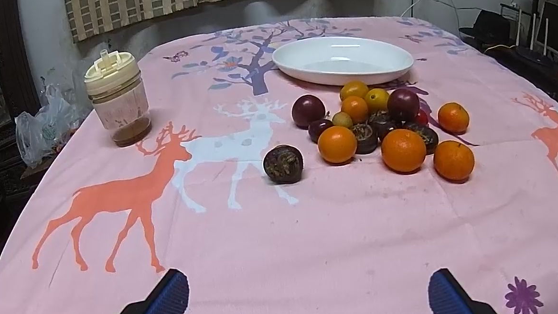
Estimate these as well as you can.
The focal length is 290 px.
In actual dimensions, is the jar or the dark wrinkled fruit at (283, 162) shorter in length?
the dark wrinkled fruit
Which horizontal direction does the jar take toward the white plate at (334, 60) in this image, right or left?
right
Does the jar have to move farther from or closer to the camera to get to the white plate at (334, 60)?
farther
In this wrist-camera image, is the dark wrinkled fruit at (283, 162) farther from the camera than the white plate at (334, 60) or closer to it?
closer
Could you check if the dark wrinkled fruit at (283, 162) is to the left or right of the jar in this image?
right
